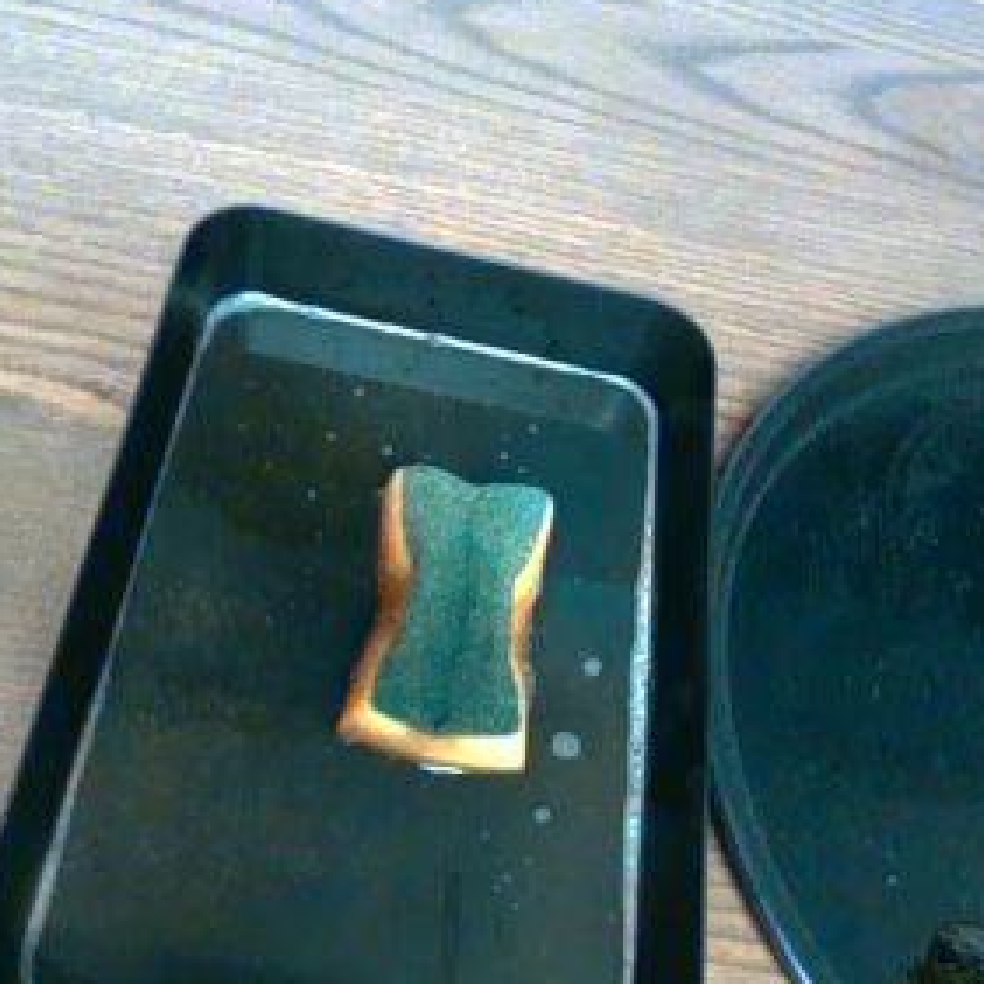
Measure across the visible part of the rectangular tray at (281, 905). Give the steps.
Actual size ≈ 19.2 cm
Edge pixels: (73, 609), (702, 708)
Size in pixels = √((702 − 73)² + (708 − 609)²) = 637 px
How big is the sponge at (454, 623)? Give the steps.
Actual size ≈ 8.9 cm
Edge pixels: (428, 764), (480, 489)
Size in pixels = √((480 − 428)² + (764 − 489)²) = 280 px
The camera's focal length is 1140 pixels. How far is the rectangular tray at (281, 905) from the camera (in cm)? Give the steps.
Depth = focal length × actual size / size in pixels = 1140 × 19.2 / 637 = 34.4 cm
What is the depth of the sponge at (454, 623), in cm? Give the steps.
Depth = focal length × actual size / size in pixels = 1140 × 8.9 / 280 = 36.2 cm
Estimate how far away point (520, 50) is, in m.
0.511
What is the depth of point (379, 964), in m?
0.322
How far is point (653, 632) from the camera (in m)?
0.385
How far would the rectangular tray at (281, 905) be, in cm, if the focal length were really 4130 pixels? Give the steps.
Depth = focal length × actual size / size in pixels = 4130 × 19.2 / 637 = 124.5 cm
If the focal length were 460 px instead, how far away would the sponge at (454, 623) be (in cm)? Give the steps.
Depth = focal length × actual size / size in pixels = 460 × 8.9 / 280 = 14.6 cm
